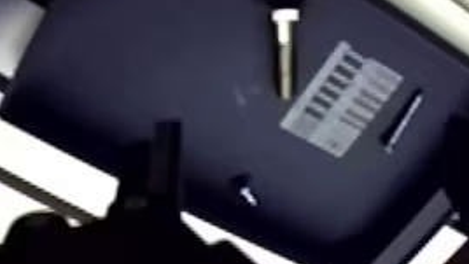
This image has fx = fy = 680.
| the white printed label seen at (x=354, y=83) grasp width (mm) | 48 |
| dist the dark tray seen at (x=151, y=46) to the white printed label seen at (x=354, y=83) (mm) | 93 |
